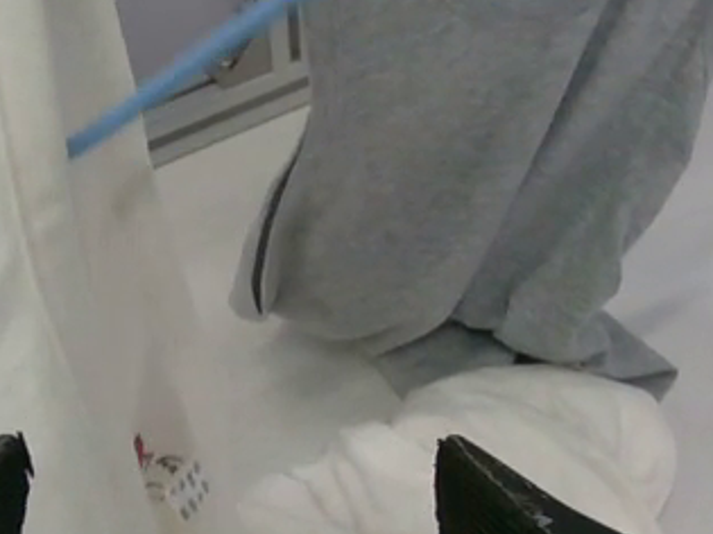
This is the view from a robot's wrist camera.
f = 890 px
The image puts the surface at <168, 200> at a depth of 625 millimeters.
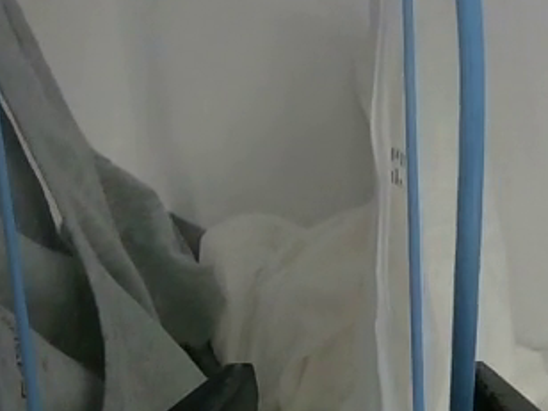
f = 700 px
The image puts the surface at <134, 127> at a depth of 551 millimeters.
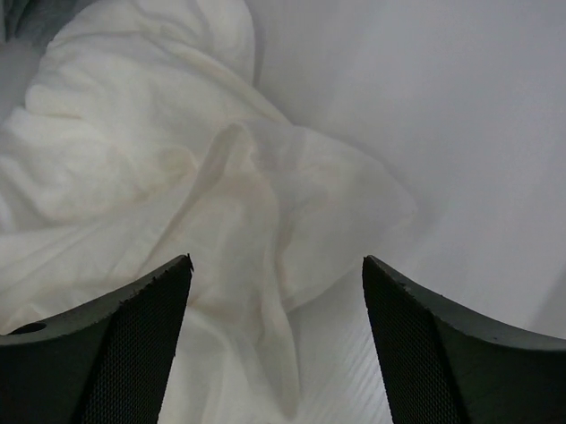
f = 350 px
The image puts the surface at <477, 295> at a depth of 210 millimeters.
